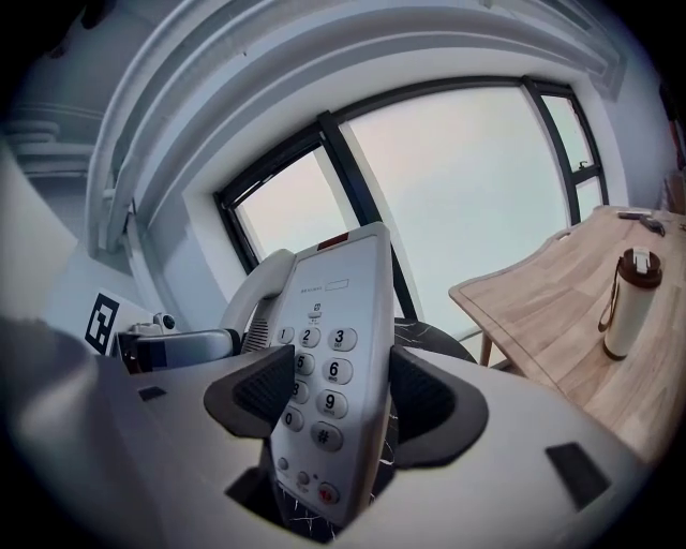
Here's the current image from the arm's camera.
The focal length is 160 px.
Operator: Between the telephone seen at x=334, y=355 and point x=407, y=337, which is further from where the shot was taken? Use a full sentence.
Robot: Of point x=407, y=337 and the telephone seen at x=334, y=355, the one sitting further away is point x=407, y=337.
Operator: In this picture, how far from the camera is point x=422, y=275, in inches? Use a full sentence.
Robot: The photo places point x=422, y=275 at a depth of 37.6 inches.
Operator: I need to know if point x=415, y=138 is closer than 10 inches to the camera. Write 1 for yes and 0 for no.
Robot: 0
Operator: Camera-to-point x=259, y=261 range, in inches? Use a full sentence.
Robot: The depth of point x=259, y=261 is 43.6 inches.
